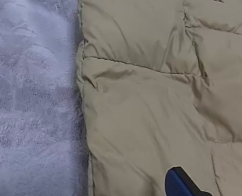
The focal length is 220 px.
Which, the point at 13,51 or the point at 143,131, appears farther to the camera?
the point at 13,51

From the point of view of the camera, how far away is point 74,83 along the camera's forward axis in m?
0.206

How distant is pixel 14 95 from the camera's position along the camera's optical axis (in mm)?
182

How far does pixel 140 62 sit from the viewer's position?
19.1 centimetres

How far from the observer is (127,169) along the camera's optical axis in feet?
0.479

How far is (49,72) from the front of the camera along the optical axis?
20.1 cm

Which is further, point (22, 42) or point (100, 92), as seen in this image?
point (22, 42)

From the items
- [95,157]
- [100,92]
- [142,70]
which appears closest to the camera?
[95,157]

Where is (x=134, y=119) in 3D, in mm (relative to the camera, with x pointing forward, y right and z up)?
(165, 10, -16)

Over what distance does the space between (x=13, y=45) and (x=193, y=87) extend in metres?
0.179

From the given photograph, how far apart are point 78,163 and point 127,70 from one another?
8.9cm

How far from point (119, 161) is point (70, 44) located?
132 millimetres

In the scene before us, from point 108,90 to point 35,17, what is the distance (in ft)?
0.405

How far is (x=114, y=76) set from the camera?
177 millimetres

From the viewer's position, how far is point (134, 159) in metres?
0.151

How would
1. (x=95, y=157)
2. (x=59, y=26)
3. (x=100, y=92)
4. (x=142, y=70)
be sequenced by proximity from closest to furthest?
1. (x=95, y=157)
2. (x=100, y=92)
3. (x=142, y=70)
4. (x=59, y=26)

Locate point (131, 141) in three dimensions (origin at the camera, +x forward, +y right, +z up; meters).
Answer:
(0.157, 0.008, -0.031)

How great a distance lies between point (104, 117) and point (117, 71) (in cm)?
4.2

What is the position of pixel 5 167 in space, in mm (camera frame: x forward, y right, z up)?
(160, -94, -59)

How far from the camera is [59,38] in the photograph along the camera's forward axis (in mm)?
217

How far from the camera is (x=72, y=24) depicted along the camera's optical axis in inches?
8.90

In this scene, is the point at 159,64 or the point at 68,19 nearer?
the point at 159,64

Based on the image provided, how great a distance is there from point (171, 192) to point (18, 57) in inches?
6.98
